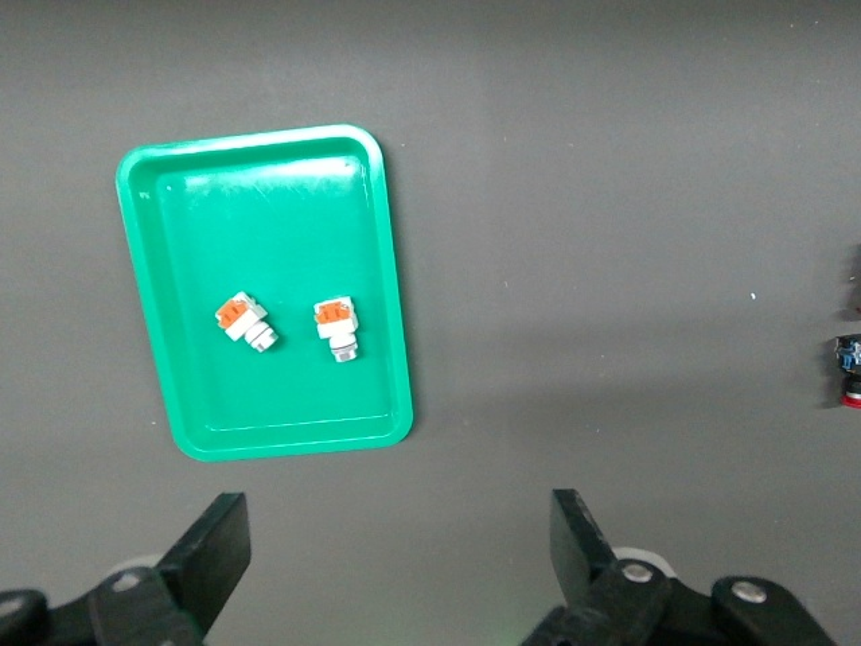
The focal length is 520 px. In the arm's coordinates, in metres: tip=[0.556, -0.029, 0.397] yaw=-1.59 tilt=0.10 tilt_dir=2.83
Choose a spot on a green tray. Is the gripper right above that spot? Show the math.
Green tray: at (276, 216)
Going straight down, the gripper lands at: (436, 317)
Error right in the image ≈ -0.165 m
Error up in the image ≈ 0.109 m
Image right, in the arm's axes = (cos(yaw), sin(yaw)) = (cos(-1.59), sin(-1.59)) = (-0.019, -1.000)
Image up, in the arm's axes = (-sin(yaw), cos(yaw)) = (1.000, -0.019)
Move = error right × image right + error up × image up = -0.165 × (-0.019, -1.000) + 0.109 × (1.000, -0.019) = (0.112, 0.163) m
Target = tip + move = (0.556, -0.029) + (0.112, 0.163) = (0.668, 0.134) m
Distance to move = √(0.112² + 0.163²) = 0.198 m
Lined up (within 0.02 m)? 0.198 ≥ 0.02, so no
